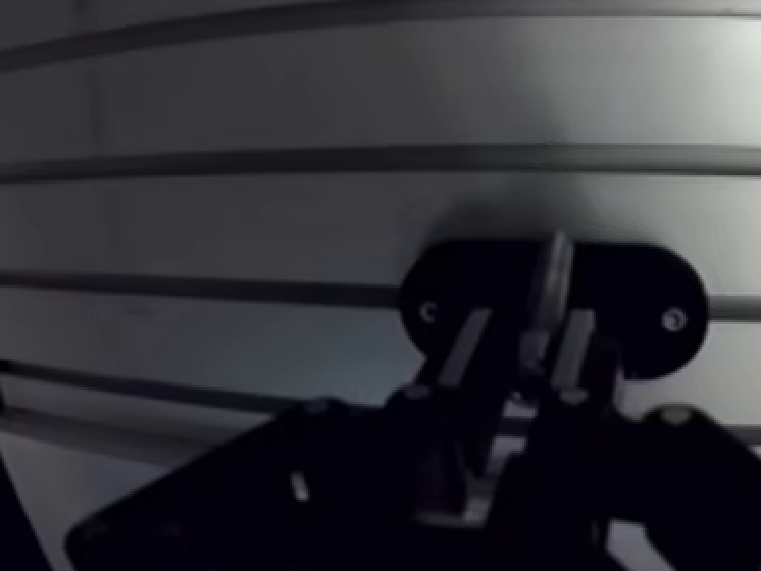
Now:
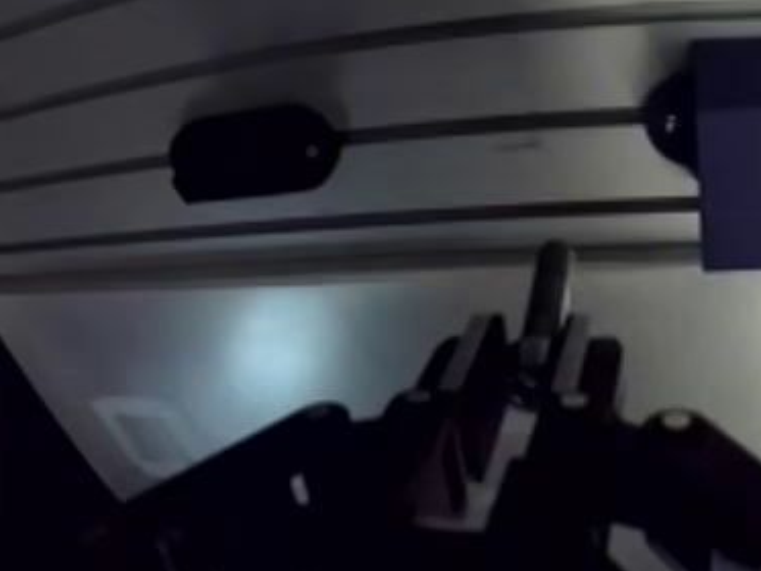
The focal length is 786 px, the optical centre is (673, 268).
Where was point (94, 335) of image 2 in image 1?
hidden
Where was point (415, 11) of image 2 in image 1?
out of view
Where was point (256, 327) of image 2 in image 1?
hidden
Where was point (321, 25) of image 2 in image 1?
[734, 128]
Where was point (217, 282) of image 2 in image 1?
hidden
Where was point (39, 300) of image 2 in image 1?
[94, 462]
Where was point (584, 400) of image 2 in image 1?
on the gripper
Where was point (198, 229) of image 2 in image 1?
hidden
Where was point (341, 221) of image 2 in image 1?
hidden
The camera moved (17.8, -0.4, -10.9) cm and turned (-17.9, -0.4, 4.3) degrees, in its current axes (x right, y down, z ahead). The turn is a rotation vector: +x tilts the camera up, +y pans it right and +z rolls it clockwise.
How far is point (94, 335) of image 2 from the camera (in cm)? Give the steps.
Match in image 1: hidden, so can't triangulate
Estimated depth ≈ 43.9 cm
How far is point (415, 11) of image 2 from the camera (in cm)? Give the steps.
Match in image 1: out of view, so can't triangulate
Estimated depth ≈ 32.2 cm
